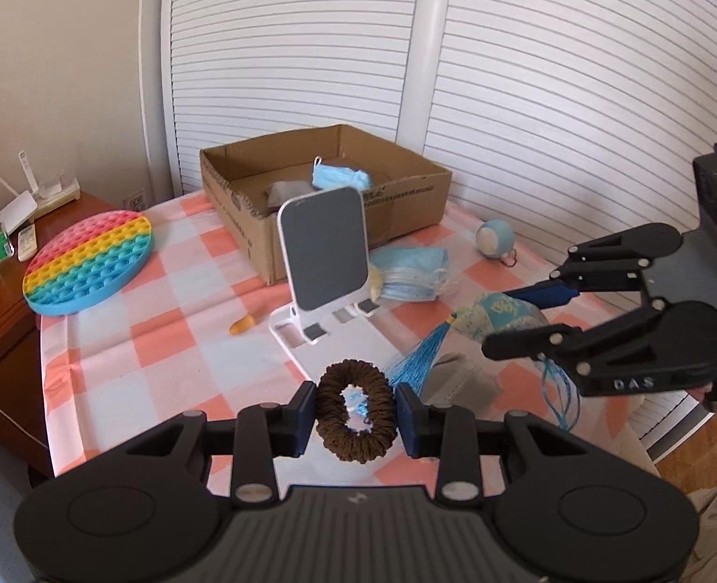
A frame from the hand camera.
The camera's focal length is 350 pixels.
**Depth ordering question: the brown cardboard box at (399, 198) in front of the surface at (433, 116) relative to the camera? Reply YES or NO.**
YES

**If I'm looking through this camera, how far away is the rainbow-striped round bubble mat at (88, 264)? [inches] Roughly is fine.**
13 in

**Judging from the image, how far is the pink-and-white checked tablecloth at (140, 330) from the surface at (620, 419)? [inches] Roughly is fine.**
18 in

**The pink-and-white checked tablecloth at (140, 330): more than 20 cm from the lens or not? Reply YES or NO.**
YES

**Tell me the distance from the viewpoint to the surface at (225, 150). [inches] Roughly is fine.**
18 in

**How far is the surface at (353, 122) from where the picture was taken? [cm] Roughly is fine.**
62 cm

